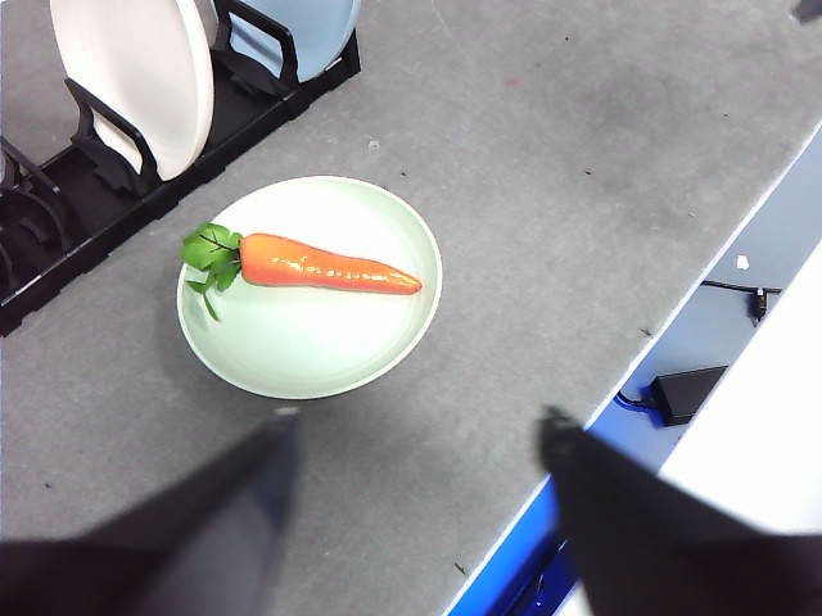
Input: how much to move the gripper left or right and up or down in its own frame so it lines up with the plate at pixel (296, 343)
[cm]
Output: In the end effector's frame, pointing the fingers straight at the plate at pixel (296, 343) calls for a shift of 9.4 centimeters to the left and 10.7 centimeters down.
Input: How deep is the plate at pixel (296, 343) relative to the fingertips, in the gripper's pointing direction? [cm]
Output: 28.9 centimeters or so.
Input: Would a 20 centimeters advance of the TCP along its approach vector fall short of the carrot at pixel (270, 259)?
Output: Yes
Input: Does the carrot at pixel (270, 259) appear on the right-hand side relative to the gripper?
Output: No
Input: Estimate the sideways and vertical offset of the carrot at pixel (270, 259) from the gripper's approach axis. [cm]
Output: The gripper should go 11.5 centimeters to the left and 4.9 centimeters down.
